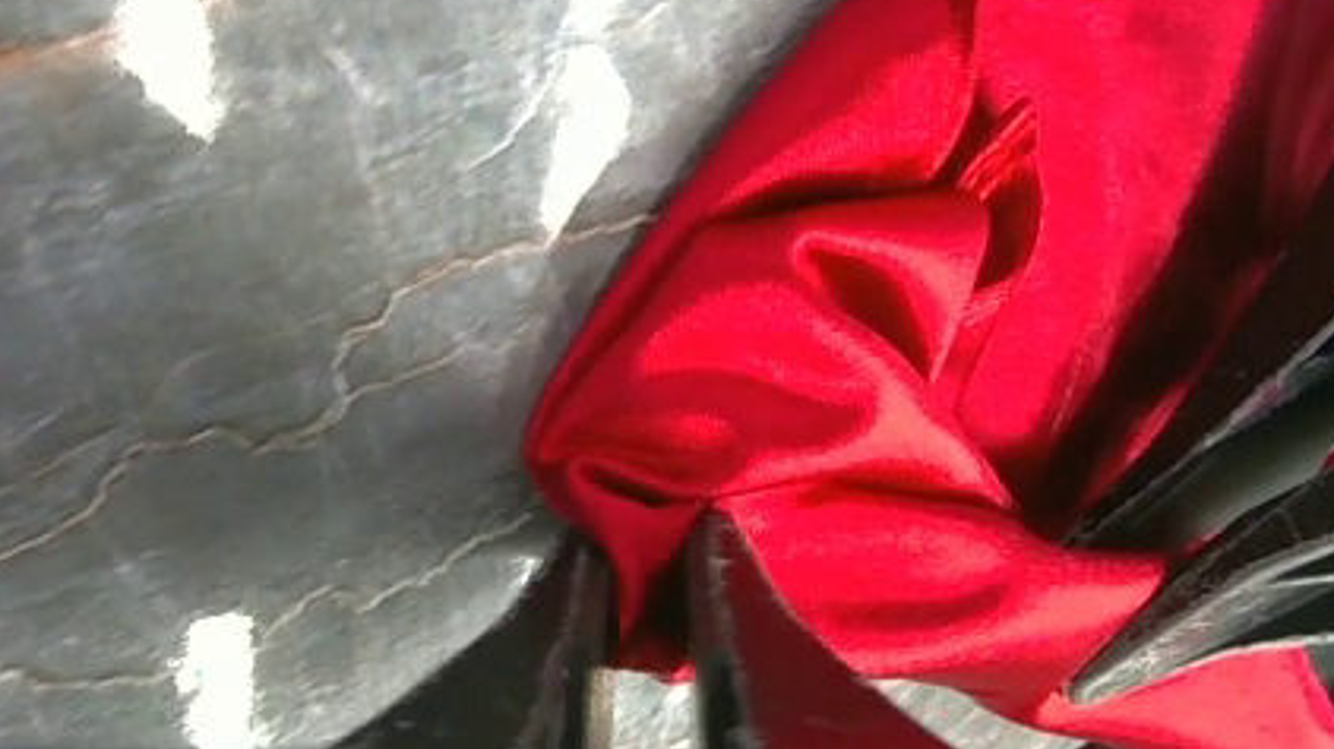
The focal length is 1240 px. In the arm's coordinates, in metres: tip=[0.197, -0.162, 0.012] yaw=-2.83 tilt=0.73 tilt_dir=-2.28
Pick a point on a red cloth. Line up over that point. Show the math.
Red cloth: pixel (943, 279)
Spot straight below the gripper: (649, 541)
Gap right in the image ≈ 0.041 m
Gap up in the image ≈ 0.024 m
Image right, in the arm's axes = (cos(yaw), sin(yaw)) = (cos(-2.83), sin(-2.83)) = (-0.952, -0.307)
Image up, in the arm's axes = (-sin(yaw), cos(yaw)) = (0.307, -0.952)
Move = gap right × image right + gap up × image up = 0.041 × (-0.952, -0.307) + 0.024 × (0.307, -0.952) = (-0.032, -0.035) m
New position = tip + move = (0.197, -0.162) + (-0.032, -0.035) = (0.165, -0.197) m
Distance to move = √((-0.032)² + (-0.035)²) = 0.047 m
Lined up before moving (within 0.02 m)? 0.047 ≥ 0.02, so no
